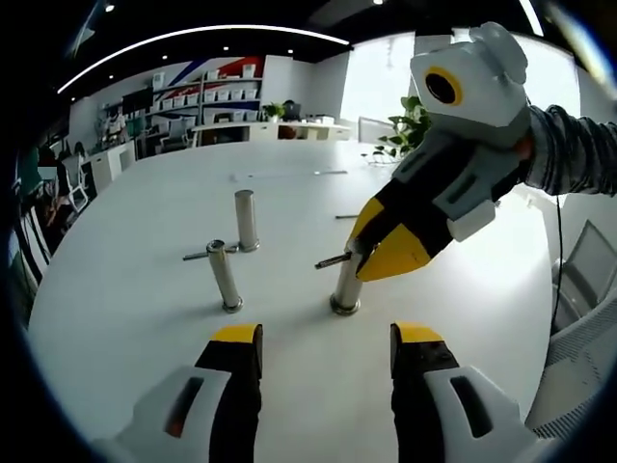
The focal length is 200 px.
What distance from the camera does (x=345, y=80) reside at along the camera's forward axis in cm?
342.9

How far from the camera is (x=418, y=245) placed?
11.4cm

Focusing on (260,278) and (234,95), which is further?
(234,95)

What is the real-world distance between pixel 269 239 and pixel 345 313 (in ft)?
0.42

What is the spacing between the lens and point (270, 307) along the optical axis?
0.528 ft

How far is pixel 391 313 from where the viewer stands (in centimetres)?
16.7

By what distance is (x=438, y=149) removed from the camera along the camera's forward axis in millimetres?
122

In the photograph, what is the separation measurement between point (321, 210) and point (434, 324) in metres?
0.23

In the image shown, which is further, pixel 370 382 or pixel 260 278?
pixel 260 278

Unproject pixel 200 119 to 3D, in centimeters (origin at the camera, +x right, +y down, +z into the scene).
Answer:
(-269.7, -258.4, 340.3)

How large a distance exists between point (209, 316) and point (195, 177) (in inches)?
15.71

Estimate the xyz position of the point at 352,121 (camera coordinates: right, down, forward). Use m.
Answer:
(0.613, -2.280, 3.591)

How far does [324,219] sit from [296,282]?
0.13 meters

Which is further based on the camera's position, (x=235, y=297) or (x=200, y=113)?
(x=200, y=113)

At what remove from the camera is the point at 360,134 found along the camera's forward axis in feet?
4.80

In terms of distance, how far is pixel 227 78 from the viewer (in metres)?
3.25

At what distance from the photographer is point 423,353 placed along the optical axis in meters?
0.07

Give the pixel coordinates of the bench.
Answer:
(125, 288)
